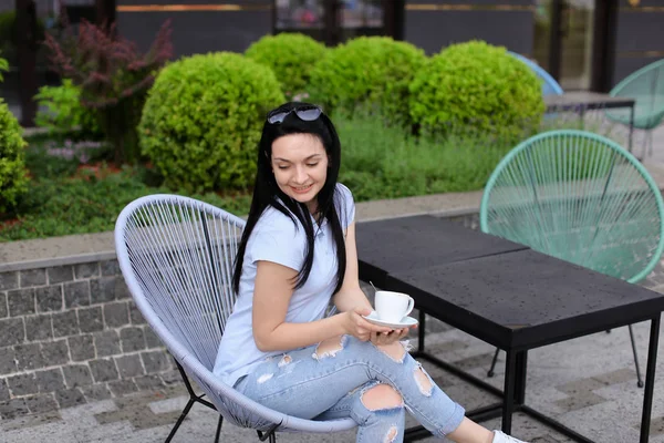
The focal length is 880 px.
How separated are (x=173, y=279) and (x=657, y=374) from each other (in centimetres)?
235

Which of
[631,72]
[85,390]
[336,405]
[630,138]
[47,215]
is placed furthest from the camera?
[631,72]

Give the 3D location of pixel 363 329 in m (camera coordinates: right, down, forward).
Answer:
(0.09, 0.30, 2.41)

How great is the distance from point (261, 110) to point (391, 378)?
297 cm

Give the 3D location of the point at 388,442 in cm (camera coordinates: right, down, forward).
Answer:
(16, 63, 252)

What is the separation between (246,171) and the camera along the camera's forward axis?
5.16 meters

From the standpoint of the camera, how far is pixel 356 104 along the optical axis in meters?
6.82

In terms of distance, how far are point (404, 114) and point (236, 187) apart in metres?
1.93

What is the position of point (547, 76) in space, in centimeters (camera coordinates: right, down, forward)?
(192, -129, 784)

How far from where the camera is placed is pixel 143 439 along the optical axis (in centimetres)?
340

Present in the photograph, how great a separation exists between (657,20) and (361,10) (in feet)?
16.6

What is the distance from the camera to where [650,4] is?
13.2 metres

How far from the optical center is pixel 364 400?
2523mm

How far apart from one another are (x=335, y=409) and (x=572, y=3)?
1189 centimetres

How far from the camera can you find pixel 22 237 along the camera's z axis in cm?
418

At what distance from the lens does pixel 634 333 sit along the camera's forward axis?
4594 millimetres

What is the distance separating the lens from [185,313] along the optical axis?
2963mm

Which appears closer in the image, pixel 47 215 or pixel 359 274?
pixel 359 274

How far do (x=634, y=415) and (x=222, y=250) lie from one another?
183cm

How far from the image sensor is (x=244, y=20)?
9.84 meters

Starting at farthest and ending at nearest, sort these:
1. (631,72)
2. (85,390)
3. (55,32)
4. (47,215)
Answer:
(631,72) > (55,32) > (47,215) > (85,390)

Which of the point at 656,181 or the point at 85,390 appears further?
the point at 656,181
